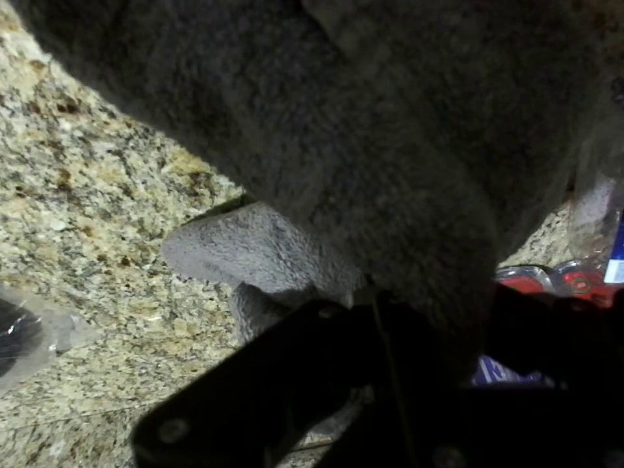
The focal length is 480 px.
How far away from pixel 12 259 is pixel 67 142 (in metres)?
0.12

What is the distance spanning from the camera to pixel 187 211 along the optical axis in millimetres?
329

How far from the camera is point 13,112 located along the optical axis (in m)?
0.26

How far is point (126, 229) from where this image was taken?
1.097 feet

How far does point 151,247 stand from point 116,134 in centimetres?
9.9

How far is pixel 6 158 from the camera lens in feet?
0.92

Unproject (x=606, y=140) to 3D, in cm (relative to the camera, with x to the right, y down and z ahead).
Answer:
(18.5, -5.9, 29.1)

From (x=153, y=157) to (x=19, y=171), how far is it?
7.6 centimetres

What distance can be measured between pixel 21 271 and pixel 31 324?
53mm

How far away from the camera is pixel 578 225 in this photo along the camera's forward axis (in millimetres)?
365

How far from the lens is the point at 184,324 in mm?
429

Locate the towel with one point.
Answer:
(333, 130)

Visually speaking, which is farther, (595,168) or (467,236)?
(595,168)

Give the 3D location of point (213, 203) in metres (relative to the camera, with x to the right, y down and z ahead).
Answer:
(-0.067, -0.021, 0.328)

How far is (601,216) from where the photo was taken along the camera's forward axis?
0.32 m

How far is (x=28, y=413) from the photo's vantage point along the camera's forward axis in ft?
1.68

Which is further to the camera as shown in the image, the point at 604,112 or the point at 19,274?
the point at 19,274

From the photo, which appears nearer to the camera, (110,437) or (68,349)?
(68,349)
